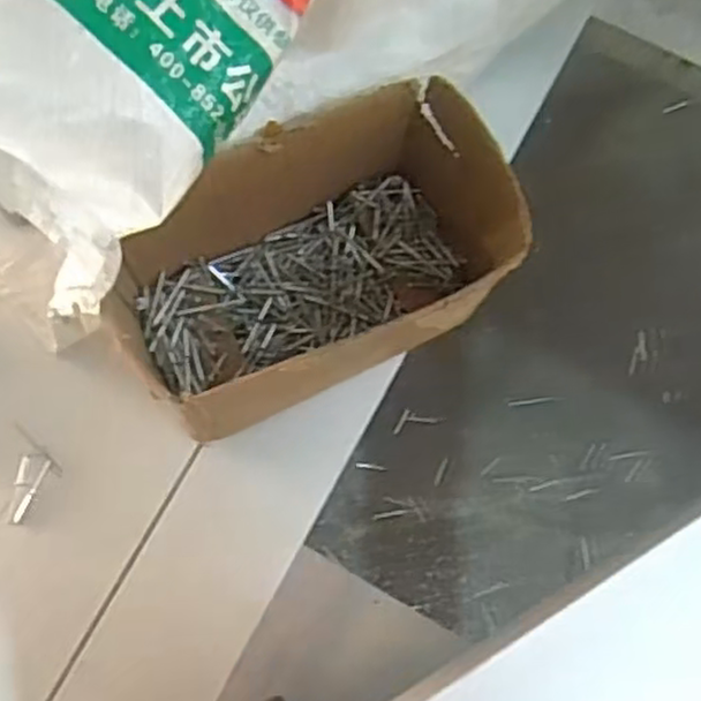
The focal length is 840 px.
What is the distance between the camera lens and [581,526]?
132.1 cm

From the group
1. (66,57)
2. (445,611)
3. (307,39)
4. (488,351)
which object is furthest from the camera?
(488,351)

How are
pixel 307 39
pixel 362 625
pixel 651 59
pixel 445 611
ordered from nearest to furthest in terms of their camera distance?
pixel 307 39 → pixel 362 625 → pixel 651 59 → pixel 445 611

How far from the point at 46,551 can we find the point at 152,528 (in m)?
0.08

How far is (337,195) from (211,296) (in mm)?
119

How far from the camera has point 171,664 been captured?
589mm

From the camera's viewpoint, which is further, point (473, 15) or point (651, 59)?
point (651, 59)

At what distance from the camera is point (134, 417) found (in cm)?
61.5

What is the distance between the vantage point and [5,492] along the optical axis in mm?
602

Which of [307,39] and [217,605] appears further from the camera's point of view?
[217,605]

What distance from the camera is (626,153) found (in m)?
1.45

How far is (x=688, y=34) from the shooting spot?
0.83 m

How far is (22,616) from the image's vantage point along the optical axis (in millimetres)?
590

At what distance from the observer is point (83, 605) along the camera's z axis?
0.59 metres

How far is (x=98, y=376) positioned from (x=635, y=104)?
3.656 ft

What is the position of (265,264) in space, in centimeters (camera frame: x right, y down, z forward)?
(-6.4, -6.5, 62.8)

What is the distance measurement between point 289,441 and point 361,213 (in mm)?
176

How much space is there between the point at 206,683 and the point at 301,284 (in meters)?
0.29

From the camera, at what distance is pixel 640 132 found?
1.43 metres

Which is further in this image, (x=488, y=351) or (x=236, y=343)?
(x=488, y=351)

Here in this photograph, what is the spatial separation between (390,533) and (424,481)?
0.10 m

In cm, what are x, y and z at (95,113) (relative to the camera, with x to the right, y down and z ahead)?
(-11.5, -10.7, 37.2)

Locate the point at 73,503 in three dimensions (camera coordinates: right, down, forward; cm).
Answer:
(-20.1, 11.0, 60.6)
